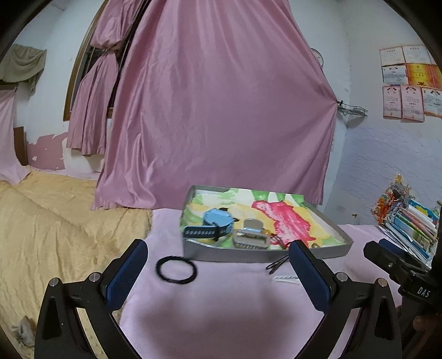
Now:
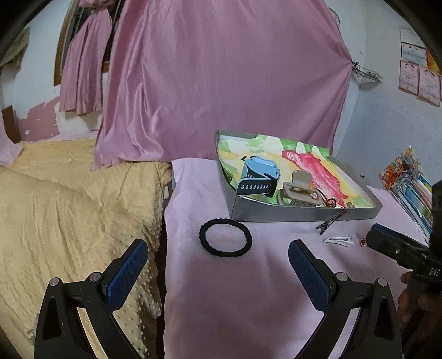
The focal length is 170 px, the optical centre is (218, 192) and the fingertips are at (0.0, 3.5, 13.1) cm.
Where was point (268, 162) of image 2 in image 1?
[223, 212]
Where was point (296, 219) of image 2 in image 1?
[245, 260]
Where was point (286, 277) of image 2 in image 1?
[222, 305]
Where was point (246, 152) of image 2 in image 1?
[217, 204]
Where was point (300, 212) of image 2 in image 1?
[248, 254]
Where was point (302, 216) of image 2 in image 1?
[251, 257]
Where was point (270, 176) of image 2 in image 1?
[216, 224]
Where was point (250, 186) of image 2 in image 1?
[194, 232]
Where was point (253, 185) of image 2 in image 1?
[197, 231]
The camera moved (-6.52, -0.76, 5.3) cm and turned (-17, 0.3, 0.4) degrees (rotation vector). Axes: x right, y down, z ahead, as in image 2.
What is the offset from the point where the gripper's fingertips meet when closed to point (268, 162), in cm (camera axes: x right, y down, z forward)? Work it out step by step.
Same point in image 1: (223, 212)
Lens distortion: small
With the camera's turn undone = (223, 212) rotated by (17, -0.3, -0.4) degrees = (222, 161)
Disparity in x = 222 - 268 = -46 px
Pixels from centre = 222 - 218 = 4 px
Depth = (focal length * move right - pixels from centre * move ahead) / disparity = (170 * (-6.52) - 4 * 5.3) / (-46) = (-1108.4 - 21.2) / (-46) = -1129.6 / (-46) = 24.6 cm
Right of the camera ~ 7.6 cm
Down from the camera ~ -4.6 cm
From the fingertips = (right, down, depth) - fingertips = (7.6, -4.6, 24.6) - (0.0, 3.5, 13.1) = (7.6, -8.1, 11.5) cm
If I closed now, would that point be between the fingertips? no
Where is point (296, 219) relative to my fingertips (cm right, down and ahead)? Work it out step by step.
Same point in image 1: (245, 260)
Lens distortion: too large to triangulate
Estimated depth ~ 20.6 cm
Right of the camera ~ 10.2 cm
Down from the camera ~ 3.6 cm
From the fingertips = (right, down, depth) - fingertips = (10.2, 3.6, 20.6) - (0.0, 3.5, 13.1) = (10.2, 0.1, 7.5) cm
If I closed now, would that point be between the fingertips? no
